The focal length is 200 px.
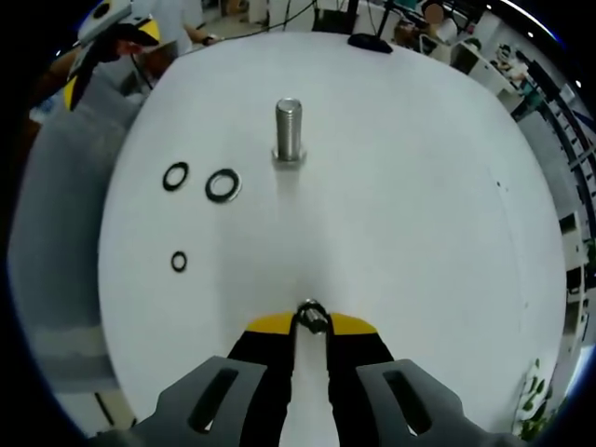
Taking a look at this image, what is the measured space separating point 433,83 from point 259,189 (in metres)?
0.443

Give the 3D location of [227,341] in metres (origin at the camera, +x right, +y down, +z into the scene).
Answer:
(-0.062, 0.091, 0.130)

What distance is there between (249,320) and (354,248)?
0.103m

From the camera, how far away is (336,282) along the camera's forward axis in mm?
150

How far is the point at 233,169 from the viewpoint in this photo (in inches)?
6.87

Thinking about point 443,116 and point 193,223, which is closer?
point 193,223

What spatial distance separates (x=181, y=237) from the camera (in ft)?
0.499

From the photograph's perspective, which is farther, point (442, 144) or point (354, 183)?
point (442, 144)

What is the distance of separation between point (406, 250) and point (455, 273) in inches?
2.77

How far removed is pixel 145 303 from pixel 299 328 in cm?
14.7

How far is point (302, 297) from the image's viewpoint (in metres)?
0.145

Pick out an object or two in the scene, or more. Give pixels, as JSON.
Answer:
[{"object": "upright small bolt", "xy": [312, 318]}]

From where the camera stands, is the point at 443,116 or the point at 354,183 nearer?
the point at 354,183

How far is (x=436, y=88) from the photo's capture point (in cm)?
27.0

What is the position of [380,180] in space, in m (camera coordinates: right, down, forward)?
(0.074, -0.046, 0.181)

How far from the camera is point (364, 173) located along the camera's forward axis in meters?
0.181

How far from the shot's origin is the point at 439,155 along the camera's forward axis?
0.201 meters

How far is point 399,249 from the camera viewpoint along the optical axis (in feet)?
0.529
